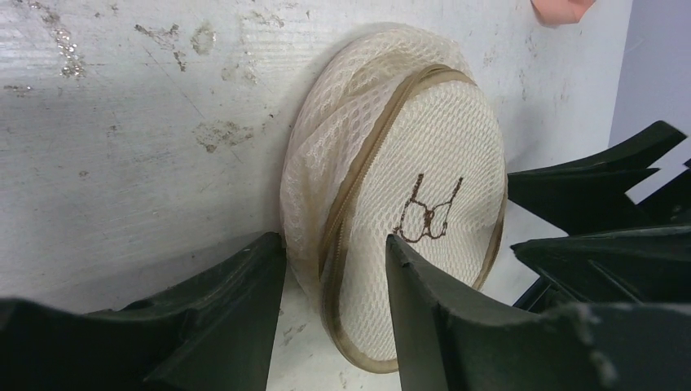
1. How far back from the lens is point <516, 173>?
approx. 26 cm
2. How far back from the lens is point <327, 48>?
approx. 15 cm
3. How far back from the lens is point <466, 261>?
approx. 23 cm
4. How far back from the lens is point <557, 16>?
approx. 30 cm
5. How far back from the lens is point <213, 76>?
approx. 12 cm
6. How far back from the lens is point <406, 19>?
approx. 18 cm
